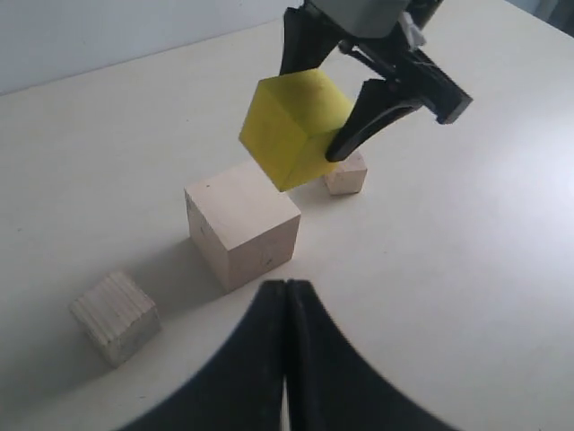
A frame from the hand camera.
Getting the fingertips onto the small pale wood cube seen at column 118, row 318 requires moving 0.134 meters left, 0.144 meters down and 0.196 meters forward.
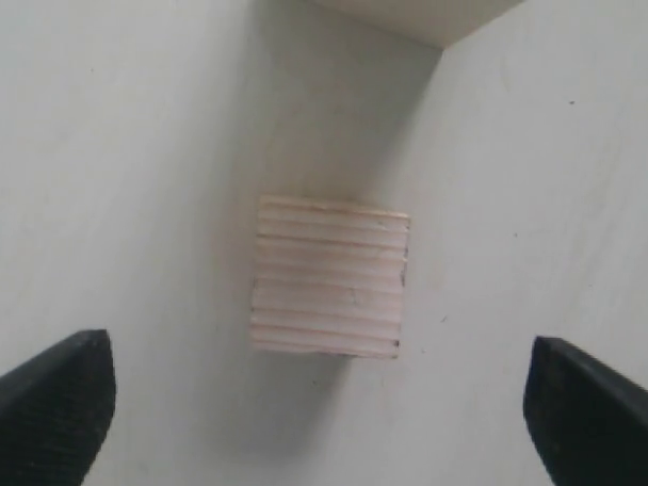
Getting the fingertips onto the small pale wood cube seen at column 329, row 258 requires moving 0.001 meters right, 0.005 meters up and 0.054 meters forward.
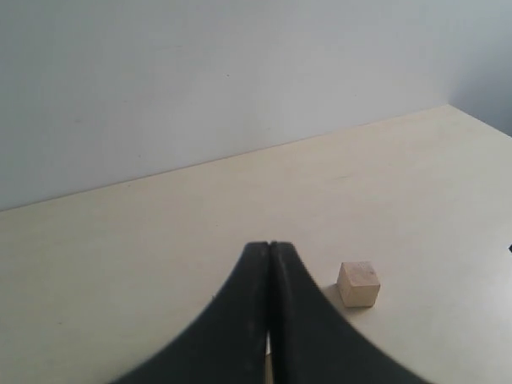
Getting the fingertips onto the small pale wood cube seen at column 359, row 286 requires moving 0.107 meters right, 0.242 meters down and 0.315 meters forward.
